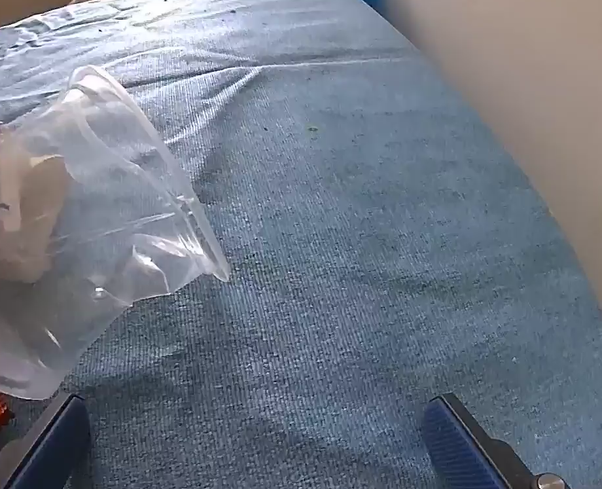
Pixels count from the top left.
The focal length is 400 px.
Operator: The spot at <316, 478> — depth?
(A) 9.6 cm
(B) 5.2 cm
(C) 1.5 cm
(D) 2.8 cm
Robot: A
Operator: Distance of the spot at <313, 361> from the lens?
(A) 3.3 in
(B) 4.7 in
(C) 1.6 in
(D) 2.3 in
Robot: B
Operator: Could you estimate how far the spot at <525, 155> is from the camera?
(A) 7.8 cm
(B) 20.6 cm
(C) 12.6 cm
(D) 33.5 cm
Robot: D
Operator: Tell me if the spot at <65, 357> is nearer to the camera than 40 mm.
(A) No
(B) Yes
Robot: A
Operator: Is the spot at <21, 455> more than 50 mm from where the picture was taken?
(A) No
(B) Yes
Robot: B
